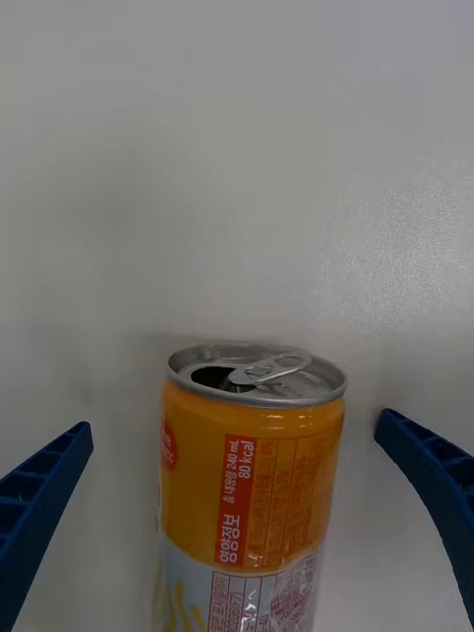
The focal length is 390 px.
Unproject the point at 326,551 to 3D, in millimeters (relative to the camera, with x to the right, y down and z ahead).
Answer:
(35, 91, 149)

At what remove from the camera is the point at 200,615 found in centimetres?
10.0

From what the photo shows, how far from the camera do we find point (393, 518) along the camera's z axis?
144mm

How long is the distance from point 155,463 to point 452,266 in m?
0.13

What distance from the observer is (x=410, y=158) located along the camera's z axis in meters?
0.12

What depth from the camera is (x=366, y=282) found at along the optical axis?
0.13 m

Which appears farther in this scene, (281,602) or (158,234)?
(158,234)

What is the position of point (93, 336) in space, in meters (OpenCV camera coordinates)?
(-0.054, 0.007, 0.146)

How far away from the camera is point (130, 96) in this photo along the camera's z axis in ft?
0.43

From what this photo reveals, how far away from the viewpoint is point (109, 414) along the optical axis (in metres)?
0.15

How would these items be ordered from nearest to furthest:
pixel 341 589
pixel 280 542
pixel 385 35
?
pixel 280 542 < pixel 385 35 < pixel 341 589

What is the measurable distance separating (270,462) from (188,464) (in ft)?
0.07

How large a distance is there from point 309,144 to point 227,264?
0.05 metres

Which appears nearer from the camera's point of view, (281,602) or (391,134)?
(281,602)

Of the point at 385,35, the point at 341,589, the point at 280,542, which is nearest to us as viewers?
the point at 280,542

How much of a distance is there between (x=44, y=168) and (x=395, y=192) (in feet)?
0.40

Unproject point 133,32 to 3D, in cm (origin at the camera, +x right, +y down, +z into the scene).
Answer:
(-3.4, -9.6, 12.8)

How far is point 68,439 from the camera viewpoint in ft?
0.44

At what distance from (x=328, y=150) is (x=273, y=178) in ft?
0.07

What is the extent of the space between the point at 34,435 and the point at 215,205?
0.12m

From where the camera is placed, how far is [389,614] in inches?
5.91

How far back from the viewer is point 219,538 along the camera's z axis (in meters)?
0.10

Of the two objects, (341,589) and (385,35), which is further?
(341,589)
